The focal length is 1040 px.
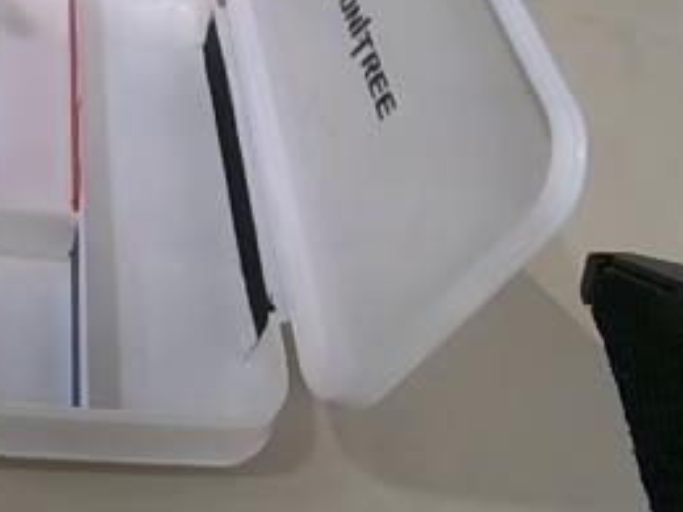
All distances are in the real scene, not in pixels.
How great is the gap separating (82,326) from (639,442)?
0.579 feet

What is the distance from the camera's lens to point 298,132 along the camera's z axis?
283mm

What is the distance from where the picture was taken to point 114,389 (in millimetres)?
241

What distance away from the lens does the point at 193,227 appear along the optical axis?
0.948 feet

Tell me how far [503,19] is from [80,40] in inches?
6.88

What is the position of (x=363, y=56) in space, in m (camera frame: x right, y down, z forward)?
(0.005, -0.050, 0.261)

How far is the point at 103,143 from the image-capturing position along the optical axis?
305 millimetres

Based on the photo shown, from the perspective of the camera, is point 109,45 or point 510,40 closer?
point 510,40

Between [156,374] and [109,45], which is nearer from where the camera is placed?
[156,374]

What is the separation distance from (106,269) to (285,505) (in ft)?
0.26

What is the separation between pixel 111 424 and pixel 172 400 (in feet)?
0.09

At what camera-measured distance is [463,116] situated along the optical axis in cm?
21.8

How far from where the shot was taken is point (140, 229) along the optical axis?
0.28 metres

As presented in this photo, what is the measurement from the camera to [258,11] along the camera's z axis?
1.064 feet

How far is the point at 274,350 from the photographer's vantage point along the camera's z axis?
25.3 cm

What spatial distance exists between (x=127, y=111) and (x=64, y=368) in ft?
0.35

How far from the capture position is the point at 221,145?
1.022ft

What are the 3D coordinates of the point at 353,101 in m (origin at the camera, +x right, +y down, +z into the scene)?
(0.002, -0.039, 0.261)

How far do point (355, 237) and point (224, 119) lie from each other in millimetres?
90

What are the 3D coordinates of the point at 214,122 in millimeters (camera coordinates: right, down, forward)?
(-40, -42, 323)
